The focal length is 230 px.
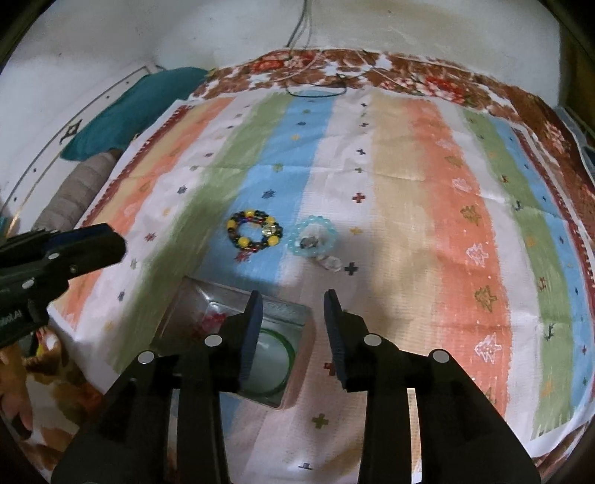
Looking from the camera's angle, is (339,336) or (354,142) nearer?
(339,336)

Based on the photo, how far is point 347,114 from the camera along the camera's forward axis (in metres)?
0.472

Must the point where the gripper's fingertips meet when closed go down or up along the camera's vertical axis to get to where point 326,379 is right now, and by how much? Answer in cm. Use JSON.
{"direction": "down", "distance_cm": 9.7}

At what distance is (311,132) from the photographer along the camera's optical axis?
1.453ft

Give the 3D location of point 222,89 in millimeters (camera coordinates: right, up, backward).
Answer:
(-284, 593, -704)

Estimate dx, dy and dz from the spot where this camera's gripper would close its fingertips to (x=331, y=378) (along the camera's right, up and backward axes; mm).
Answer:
(33, -96, -67)

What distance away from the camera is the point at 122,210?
1.326ft

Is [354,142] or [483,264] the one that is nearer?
[483,264]

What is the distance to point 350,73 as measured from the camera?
61.2 centimetres

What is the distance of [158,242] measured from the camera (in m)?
0.328

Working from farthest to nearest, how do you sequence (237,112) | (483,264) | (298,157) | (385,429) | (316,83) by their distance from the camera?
1. (316,83)
2. (237,112)
3. (298,157)
4. (483,264)
5. (385,429)

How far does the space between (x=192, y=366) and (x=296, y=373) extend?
0.130m

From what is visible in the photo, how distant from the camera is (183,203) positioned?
0.375 m

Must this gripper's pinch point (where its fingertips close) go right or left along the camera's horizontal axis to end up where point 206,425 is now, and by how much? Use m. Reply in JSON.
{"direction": "left", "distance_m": 0.024}

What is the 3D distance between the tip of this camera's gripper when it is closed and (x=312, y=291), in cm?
13.2

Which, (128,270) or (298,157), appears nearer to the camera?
(128,270)

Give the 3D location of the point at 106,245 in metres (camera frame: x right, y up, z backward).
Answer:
(-0.105, -0.001, -0.094)

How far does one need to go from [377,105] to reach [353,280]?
0.474 m

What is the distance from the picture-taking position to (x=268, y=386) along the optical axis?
202 millimetres

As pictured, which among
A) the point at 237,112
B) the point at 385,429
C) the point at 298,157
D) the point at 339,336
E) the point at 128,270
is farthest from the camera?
the point at 237,112

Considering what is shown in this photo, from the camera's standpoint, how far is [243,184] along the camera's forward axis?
380 millimetres

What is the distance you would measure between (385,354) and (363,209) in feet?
0.859

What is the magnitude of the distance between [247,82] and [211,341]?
2.950 feet

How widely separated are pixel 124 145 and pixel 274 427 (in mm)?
842

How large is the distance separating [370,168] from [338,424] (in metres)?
0.362

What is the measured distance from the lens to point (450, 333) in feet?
0.656

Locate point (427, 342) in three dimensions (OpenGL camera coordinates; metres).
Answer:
(0.140, -0.106, -0.200)
